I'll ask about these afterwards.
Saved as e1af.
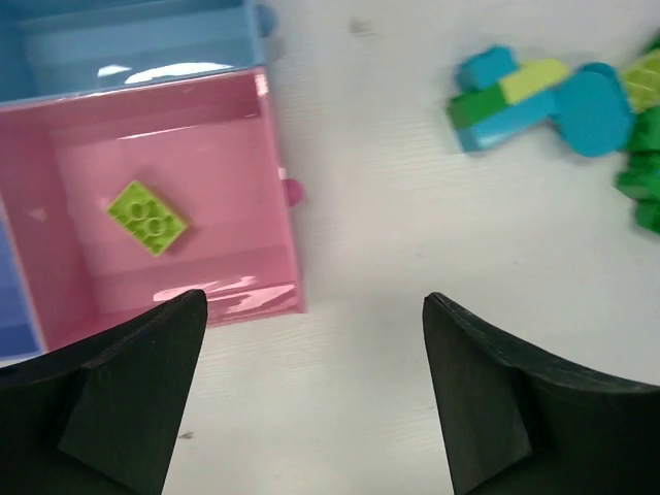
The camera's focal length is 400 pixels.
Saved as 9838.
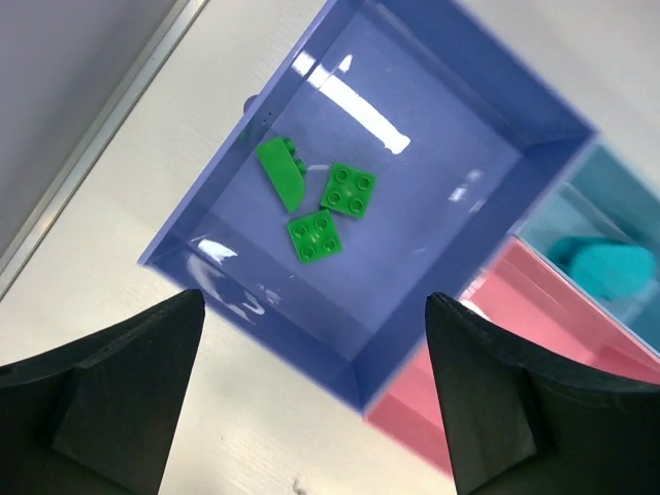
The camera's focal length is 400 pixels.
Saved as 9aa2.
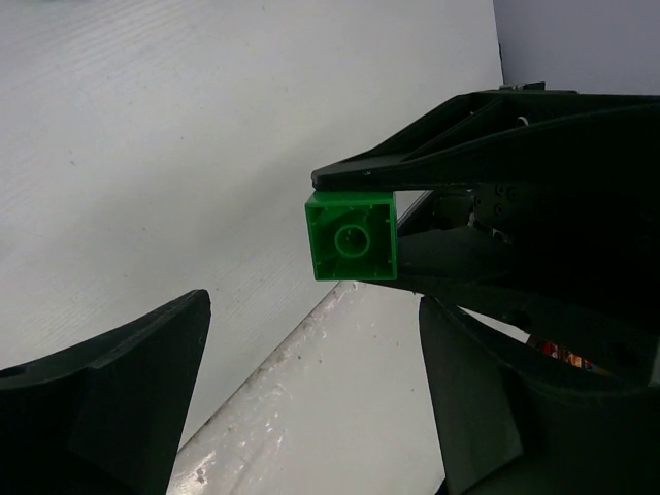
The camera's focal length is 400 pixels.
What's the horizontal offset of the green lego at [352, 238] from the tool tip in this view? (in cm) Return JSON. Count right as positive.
{"right_cm": 1.5}
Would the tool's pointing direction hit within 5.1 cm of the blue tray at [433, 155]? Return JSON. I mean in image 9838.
{"value": false}
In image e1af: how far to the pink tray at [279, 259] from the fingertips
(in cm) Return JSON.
{"value_cm": 16.9}
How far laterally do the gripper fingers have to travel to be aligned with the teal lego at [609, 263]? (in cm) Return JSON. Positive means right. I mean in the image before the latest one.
{"right_cm": 20.5}
